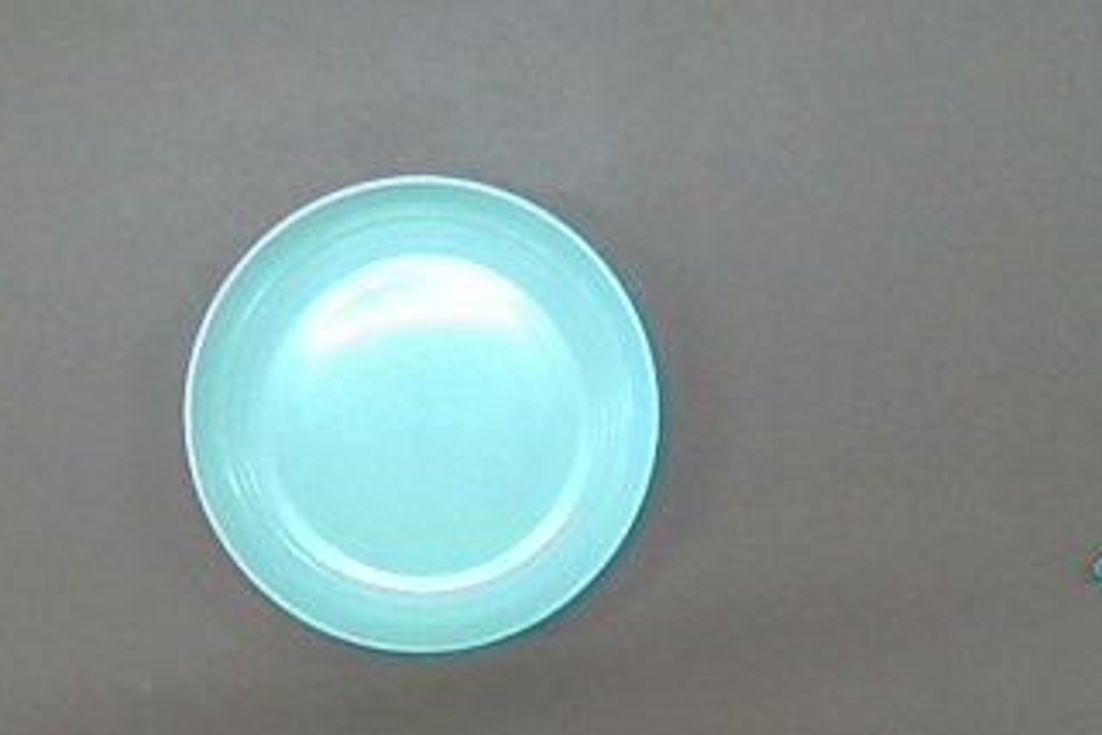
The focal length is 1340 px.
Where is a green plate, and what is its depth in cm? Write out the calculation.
Location: (423, 382)
Endpoints: (422, 176), (422, 650)
Size in the image = 650 − 176 = 474 px
True size ≈ 19.7 cm
Depth = focal length × true size ÷ size in the image = 1340 × 19.7 ÷ 474 = 55.7 cm
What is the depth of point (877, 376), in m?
0.570
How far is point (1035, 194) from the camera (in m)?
0.557
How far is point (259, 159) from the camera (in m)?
0.565
